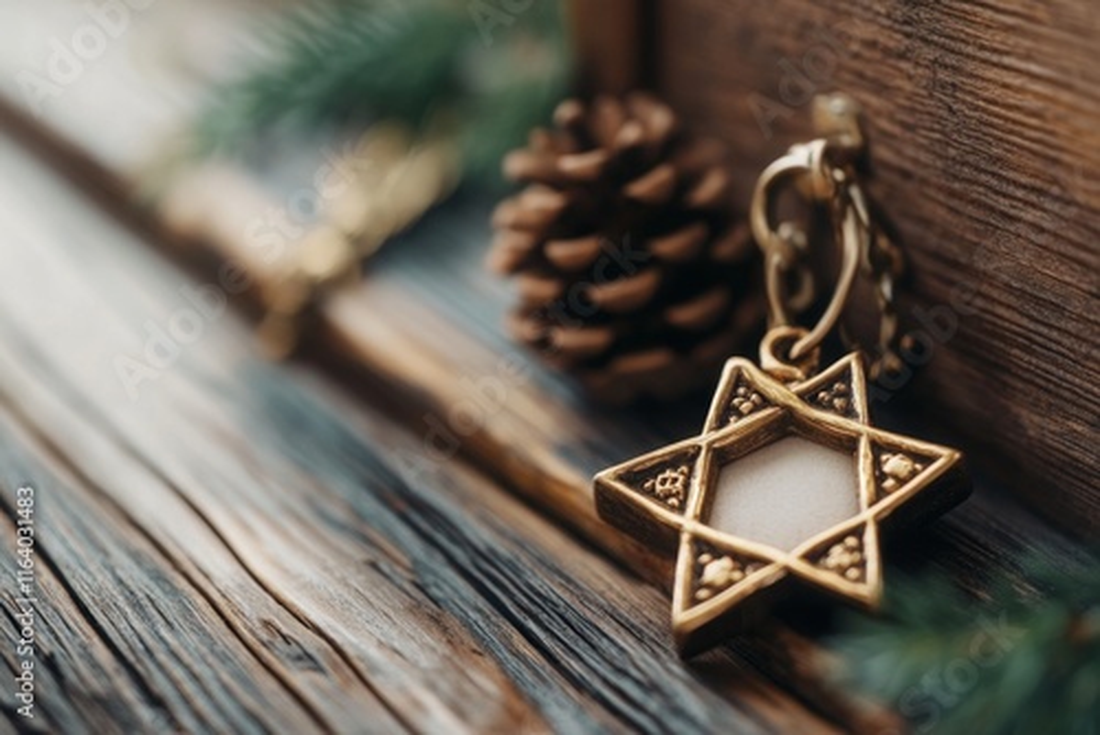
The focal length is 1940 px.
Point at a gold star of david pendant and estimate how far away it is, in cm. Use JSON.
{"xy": [777, 498], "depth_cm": 21.4}
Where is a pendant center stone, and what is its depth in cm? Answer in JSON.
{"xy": [786, 494], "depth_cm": 21.4}
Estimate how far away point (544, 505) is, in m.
0.239
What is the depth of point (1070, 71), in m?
0.201
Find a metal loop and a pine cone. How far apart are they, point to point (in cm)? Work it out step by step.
Metal loop: pixel (784, 249), depth ≈ 23.2 cm
Pine cone: pixel (625, 249), depth ≈ 24.3 cm
Difference across the image ≈ 1.9 cm
Depth difference = 24.3 - 23.2 = 1.1 cm
Straight-line distance = √(difference across the image² + depth difference²) = √(1.9² + 1.1²) = 2.2 cm
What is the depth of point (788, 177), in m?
0.228
